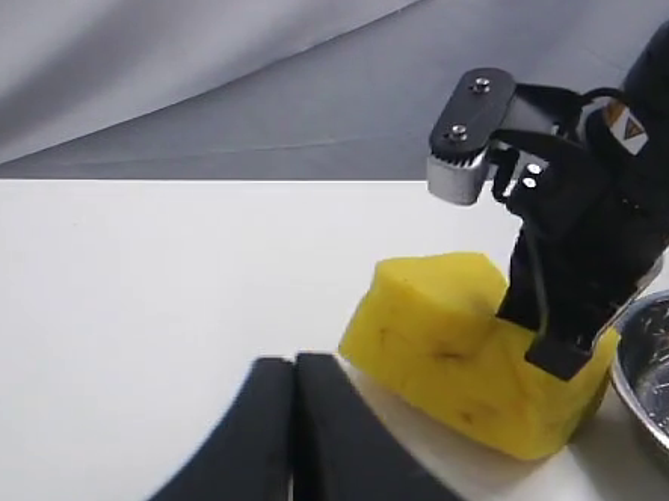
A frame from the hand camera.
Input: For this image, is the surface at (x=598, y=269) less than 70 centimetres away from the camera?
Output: yes
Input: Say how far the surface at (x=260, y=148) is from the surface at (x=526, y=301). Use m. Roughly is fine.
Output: 0.47 metres
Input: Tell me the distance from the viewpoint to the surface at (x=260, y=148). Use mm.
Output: 782 millimetres
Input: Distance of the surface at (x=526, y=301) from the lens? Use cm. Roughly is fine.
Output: 36 centimetres
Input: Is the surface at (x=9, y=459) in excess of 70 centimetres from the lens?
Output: no
